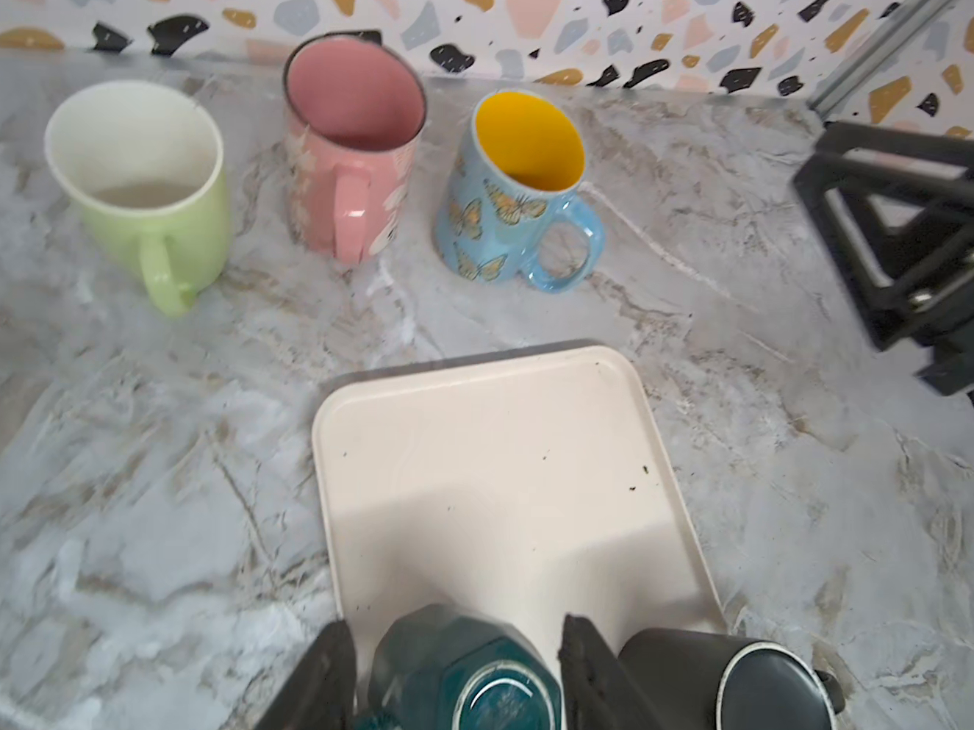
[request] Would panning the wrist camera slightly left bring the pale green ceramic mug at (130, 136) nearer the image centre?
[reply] Yes
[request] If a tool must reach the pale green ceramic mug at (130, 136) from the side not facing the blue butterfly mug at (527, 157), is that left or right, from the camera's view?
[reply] Left
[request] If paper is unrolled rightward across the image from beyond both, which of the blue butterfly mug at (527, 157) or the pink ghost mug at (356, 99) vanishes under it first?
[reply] The pink ghost mug
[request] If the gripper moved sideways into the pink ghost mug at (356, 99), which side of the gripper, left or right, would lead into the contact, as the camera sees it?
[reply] Left
